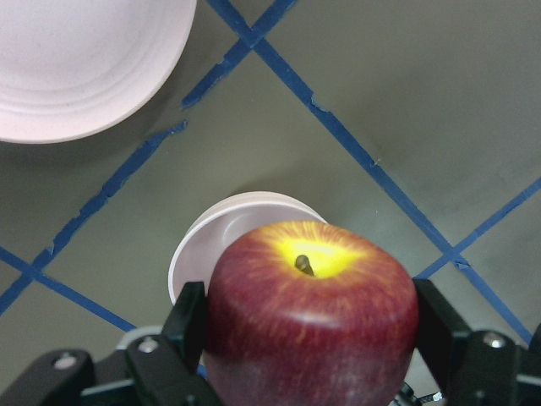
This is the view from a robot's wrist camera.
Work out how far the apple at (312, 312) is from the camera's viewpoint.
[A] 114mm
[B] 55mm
A
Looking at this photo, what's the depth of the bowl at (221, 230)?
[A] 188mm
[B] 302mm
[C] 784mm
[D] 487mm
B
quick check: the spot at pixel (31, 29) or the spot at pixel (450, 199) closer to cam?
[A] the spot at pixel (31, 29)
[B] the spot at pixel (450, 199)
A
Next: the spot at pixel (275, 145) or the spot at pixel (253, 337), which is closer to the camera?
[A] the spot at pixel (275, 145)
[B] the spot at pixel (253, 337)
B
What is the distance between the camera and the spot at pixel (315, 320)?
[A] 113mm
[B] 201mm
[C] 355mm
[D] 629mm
A
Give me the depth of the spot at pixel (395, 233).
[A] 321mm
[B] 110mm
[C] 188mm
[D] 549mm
A
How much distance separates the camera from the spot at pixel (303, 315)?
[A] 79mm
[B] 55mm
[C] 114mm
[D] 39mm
C
